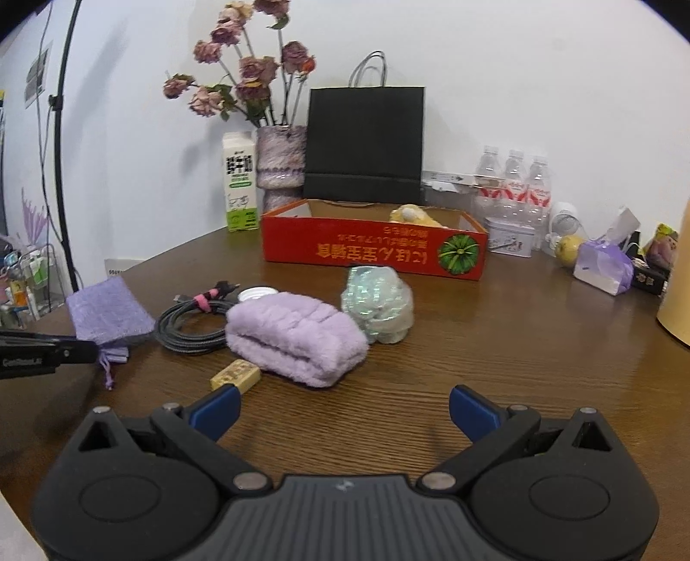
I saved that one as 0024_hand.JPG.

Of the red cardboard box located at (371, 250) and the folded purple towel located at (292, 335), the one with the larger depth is the red cardboard box.
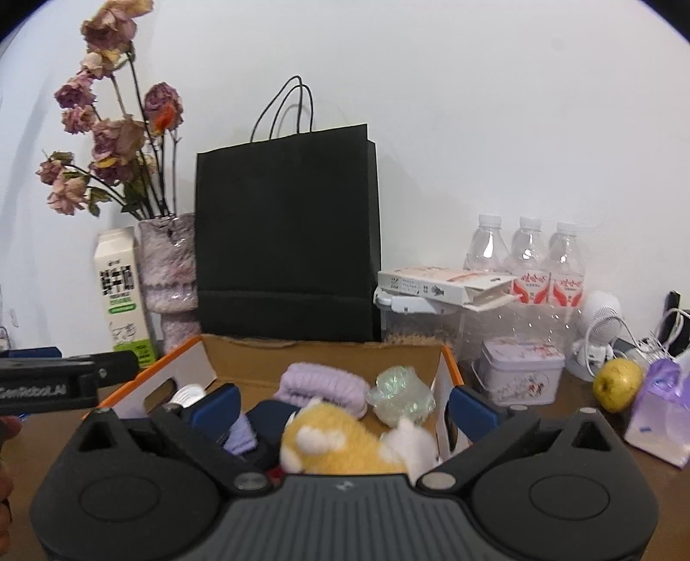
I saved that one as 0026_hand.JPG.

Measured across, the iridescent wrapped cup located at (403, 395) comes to 2.4in.
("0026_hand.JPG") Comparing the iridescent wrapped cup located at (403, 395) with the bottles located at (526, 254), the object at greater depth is the bottles.
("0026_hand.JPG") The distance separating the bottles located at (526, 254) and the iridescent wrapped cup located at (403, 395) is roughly 11.1in.
